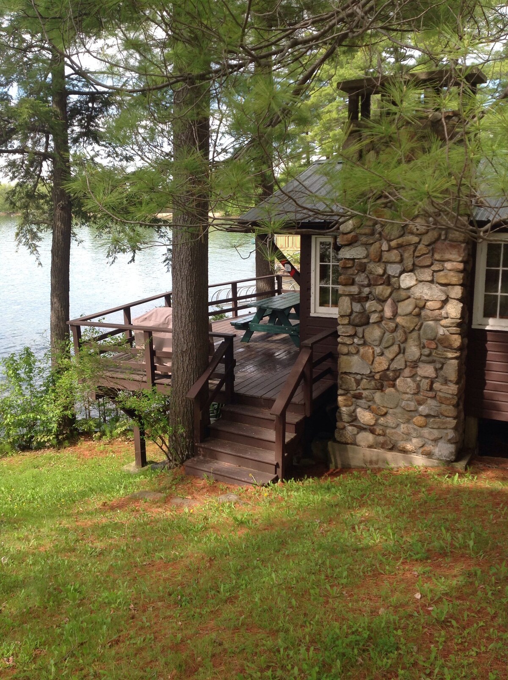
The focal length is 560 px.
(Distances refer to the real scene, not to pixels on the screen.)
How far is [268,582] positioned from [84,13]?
207 inches

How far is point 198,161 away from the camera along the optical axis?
498 cm

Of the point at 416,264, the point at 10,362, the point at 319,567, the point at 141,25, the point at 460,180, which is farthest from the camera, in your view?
the point at 10,362

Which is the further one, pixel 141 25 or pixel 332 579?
pixel 141 25

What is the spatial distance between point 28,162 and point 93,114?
1743mm

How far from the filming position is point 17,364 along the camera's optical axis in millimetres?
10055

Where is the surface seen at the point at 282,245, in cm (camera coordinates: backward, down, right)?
(-2167, -367, 111)

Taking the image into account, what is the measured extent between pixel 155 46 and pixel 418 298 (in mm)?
3590

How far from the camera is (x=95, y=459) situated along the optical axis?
9438mm

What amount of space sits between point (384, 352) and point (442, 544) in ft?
7.69

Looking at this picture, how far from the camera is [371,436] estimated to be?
6.53 metres

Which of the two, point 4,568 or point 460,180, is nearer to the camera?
point 460,180

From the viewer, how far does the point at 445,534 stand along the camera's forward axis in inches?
183

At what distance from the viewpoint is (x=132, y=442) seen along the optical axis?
407 inches

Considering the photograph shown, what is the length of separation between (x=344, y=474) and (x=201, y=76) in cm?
443

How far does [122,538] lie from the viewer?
5266 millimetres

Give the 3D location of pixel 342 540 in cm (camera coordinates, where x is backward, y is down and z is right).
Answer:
(-470, 169, 75)

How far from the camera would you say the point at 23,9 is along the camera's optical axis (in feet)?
17.5

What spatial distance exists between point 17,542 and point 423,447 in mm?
4308

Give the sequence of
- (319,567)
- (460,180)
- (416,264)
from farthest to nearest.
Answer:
(416,264) > (319,567) > (460,180)

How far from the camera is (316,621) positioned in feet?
11.9

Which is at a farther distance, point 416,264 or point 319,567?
point 416,264

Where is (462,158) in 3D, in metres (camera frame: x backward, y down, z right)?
(-3.87, -1.26, 1.45)
